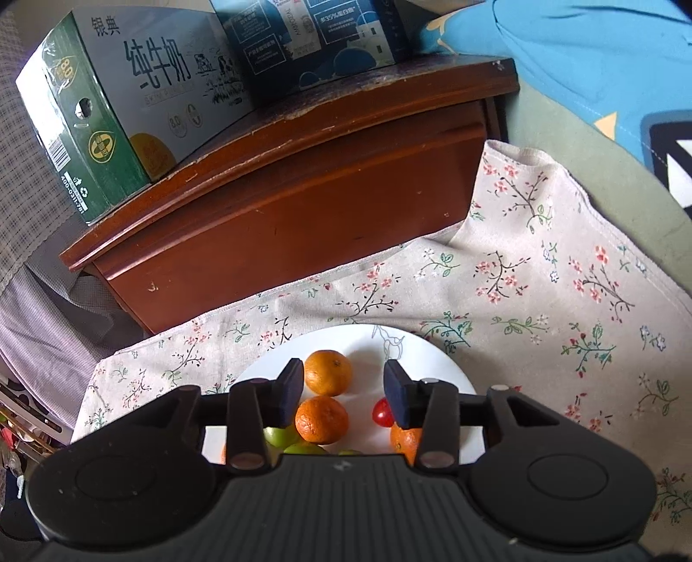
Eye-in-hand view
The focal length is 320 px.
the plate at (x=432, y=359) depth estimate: 21 cm
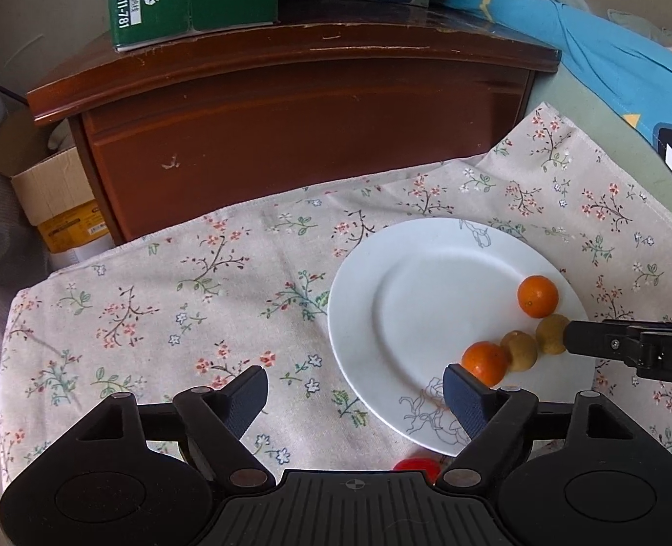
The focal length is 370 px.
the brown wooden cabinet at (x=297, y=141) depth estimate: 30 cm
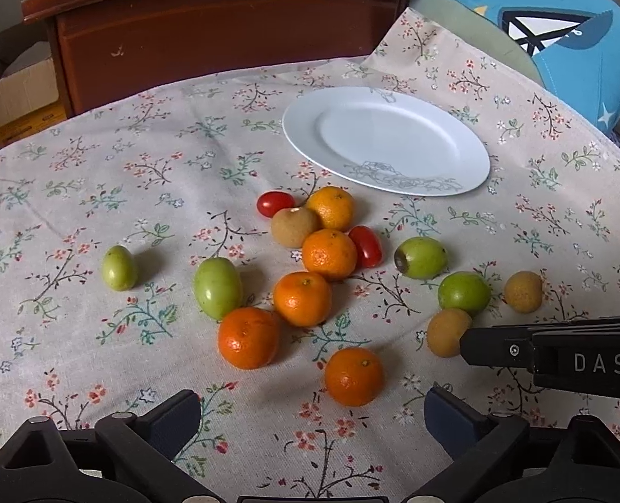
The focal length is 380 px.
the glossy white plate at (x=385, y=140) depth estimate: 36 cm
